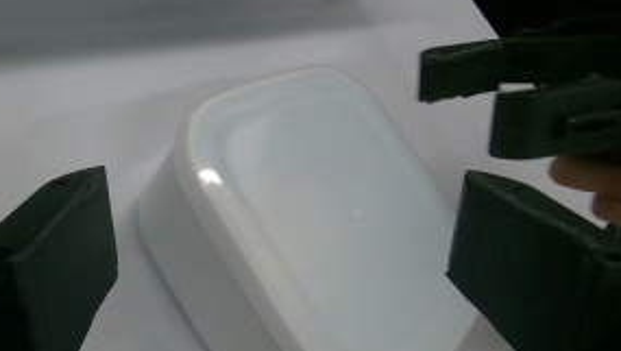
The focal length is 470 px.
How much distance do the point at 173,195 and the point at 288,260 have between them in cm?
4.6

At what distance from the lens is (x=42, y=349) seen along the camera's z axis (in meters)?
0.07

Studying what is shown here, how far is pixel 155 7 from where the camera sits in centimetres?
26.0

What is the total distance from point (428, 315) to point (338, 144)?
0.243 feet

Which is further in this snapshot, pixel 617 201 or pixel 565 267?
pixel 617 201

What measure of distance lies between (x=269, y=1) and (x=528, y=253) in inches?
11.15

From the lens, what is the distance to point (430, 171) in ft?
1.16

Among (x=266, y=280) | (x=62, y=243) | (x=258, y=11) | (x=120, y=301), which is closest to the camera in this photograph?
(x=62, y=243)

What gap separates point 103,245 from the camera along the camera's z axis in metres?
0.09

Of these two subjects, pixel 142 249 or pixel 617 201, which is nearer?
pixel 142 249

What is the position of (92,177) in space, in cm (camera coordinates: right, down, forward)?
(-4.4, 0.0, 9.2)

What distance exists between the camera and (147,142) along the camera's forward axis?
0.702ft

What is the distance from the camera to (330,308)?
154 millimetres

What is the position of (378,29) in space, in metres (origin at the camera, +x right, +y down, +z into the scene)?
(0.053, -0.119, 0.406)

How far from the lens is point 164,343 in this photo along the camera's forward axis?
0.570 feet

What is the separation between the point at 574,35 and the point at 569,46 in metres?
0.01

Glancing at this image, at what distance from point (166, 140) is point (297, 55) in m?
0.13

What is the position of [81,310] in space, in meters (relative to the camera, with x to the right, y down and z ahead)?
(-0.042, 0.025, 0.081)

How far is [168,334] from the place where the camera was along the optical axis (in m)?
0.18

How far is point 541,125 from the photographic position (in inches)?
7.12

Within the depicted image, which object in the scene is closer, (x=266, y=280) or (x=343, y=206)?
(x=266, y=280)

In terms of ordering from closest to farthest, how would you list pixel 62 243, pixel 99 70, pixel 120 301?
pixel 62 243 → pixel 120 301 → pixel 99 70
